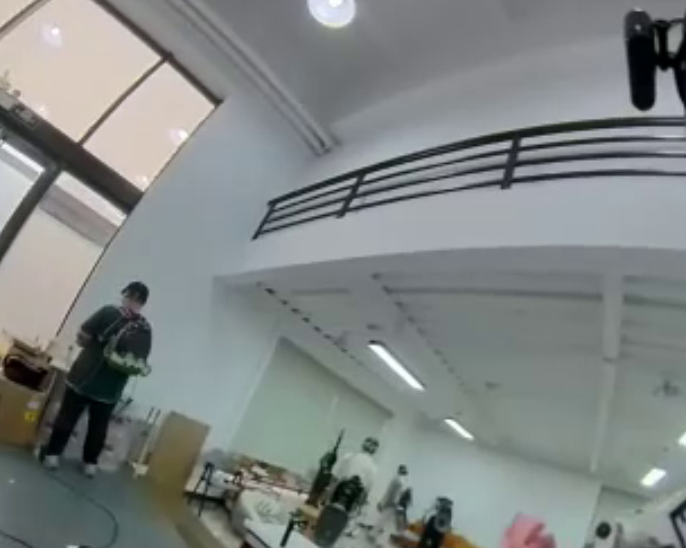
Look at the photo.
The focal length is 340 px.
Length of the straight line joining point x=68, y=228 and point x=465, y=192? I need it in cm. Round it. 389 cm
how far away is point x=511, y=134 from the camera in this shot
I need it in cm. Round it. 261 cm
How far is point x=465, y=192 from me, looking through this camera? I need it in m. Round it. 2.38 m
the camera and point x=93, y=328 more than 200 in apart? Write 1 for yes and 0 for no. 0
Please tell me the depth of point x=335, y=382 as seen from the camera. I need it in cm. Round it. 532 cm
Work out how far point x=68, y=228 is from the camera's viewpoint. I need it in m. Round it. 3.25 m
